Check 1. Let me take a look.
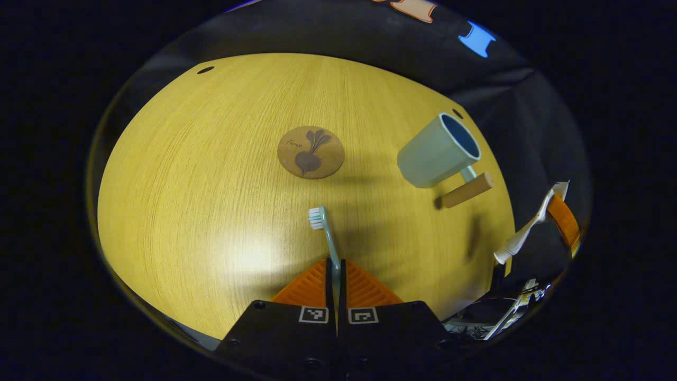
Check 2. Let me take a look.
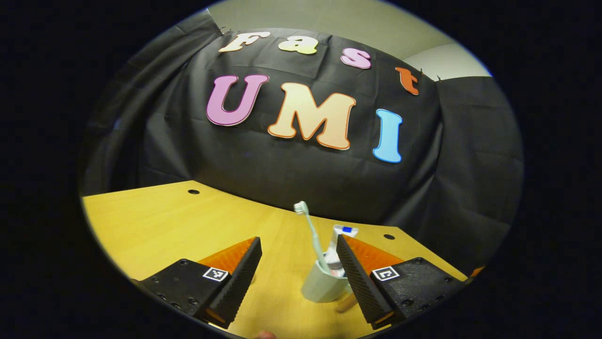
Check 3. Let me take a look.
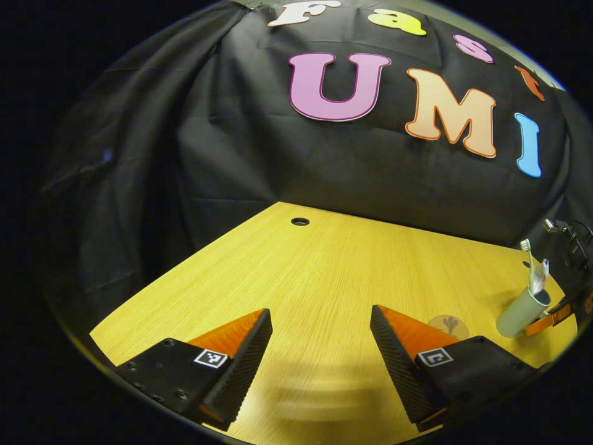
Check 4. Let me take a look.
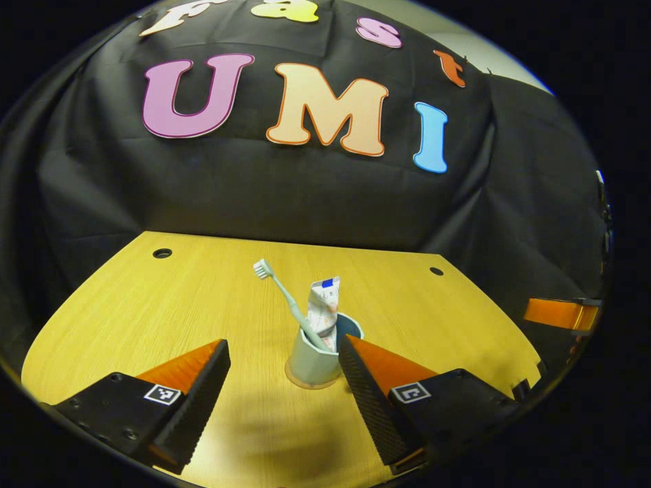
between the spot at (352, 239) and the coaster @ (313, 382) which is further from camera spot at (352, 239)
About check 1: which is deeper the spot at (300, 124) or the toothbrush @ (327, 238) spot at (300, 124)
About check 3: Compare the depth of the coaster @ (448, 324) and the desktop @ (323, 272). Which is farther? desktop
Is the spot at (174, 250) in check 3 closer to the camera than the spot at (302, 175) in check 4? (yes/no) No
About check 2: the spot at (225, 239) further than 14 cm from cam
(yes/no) Yes
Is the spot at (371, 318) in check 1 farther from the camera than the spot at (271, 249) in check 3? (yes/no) No
